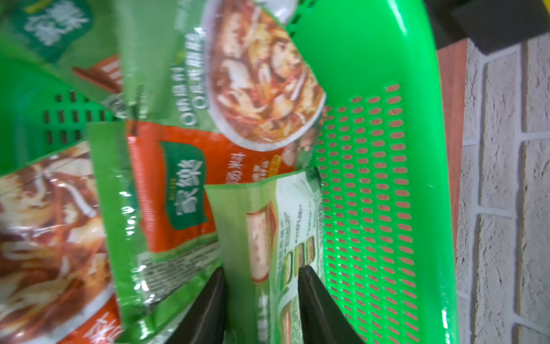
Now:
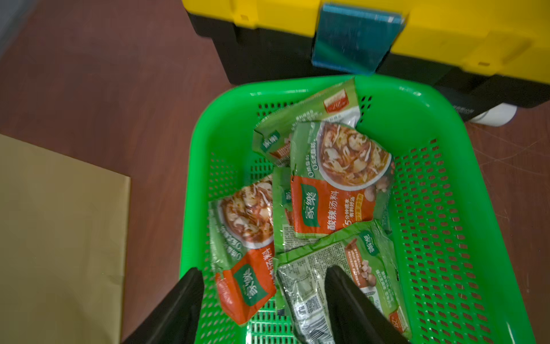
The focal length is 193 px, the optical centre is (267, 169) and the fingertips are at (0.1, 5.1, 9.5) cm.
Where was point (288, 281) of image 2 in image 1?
out of view
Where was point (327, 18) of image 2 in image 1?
out of view
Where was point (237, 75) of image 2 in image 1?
out of view
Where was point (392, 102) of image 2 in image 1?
[349, 4]
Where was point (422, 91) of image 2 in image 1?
out of view
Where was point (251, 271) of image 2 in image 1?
out of view
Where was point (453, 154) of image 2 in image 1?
[418, 112]
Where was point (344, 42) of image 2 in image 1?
out of view
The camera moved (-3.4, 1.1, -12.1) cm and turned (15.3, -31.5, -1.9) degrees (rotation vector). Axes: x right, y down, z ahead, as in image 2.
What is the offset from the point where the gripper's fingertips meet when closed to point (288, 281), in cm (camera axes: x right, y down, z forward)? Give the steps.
In image 1: out of view, so can't triangulate
Depth ~ 20.8 cm
Right of the camera ~ 2.4 cm
Down from the camera ~ 11.2 cm
From the fingertips = (right, down, depth) - fingertips = (2.4, 11.2, 20.8) - (0.1, 5.1, 9.5) = (2.3, 6.1, 11.3) cm
Would closing now pinch that exact spot? no
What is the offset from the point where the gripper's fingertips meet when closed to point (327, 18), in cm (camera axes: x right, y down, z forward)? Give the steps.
In image 1: out of view, so can't triangulate
Depth ~ 16.4 cm
Right of the camera ~ 5.1 cm
Down from the camera ~ -12.0 cm
From the fingertips = (right, down, depth) - fingertips = (5.1, -12.0, 16.4) - (0.1, 5.1, 9.5) = (5.0, -17.1, 6.9) cm
Would closing now pinch that exact spot? no
